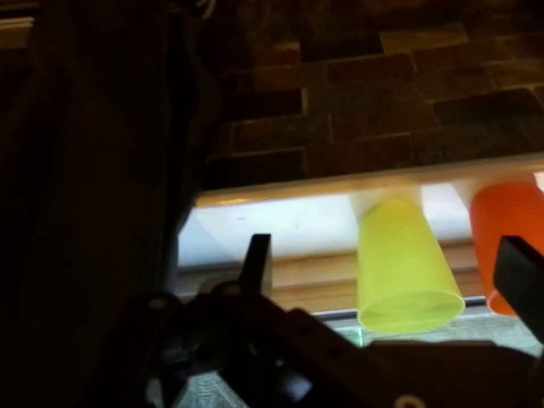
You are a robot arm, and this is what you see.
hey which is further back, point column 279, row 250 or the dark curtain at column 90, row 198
point column 279, row 250
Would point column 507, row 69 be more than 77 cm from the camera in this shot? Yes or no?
no
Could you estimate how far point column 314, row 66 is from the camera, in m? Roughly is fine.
0.48 m
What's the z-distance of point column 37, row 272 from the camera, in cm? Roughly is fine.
27 cm
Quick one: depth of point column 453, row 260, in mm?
371 mm
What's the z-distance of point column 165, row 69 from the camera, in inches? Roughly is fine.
14 in
